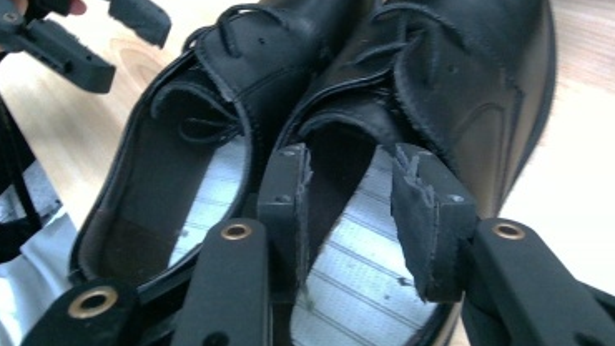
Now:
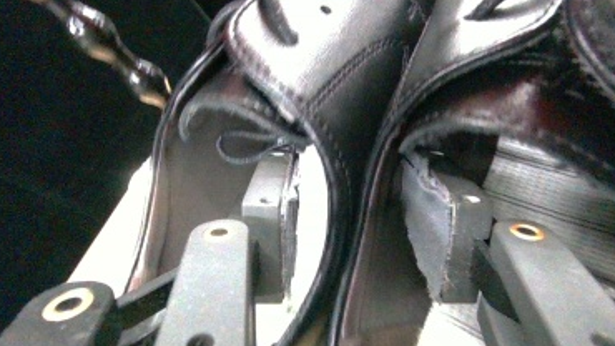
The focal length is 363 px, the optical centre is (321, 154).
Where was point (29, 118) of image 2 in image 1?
out of view
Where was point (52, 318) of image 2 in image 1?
on the gripper
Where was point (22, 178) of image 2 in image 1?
out of view
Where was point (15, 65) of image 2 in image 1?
out of view
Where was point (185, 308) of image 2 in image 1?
on the gripper
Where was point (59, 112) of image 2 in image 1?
out of view
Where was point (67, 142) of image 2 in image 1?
out of view
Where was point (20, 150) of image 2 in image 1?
out of view
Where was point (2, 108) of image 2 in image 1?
out of view
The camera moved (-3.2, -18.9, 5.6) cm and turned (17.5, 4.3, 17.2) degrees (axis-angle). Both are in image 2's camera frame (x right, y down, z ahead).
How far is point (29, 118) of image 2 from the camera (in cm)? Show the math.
Match in image 1: out of view, so can't triangulate
Depth: about 90.2 cm
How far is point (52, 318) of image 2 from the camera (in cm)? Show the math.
Match in image 1: it moves with the camera, so can't triangulate
Depth: about 5.5 cm
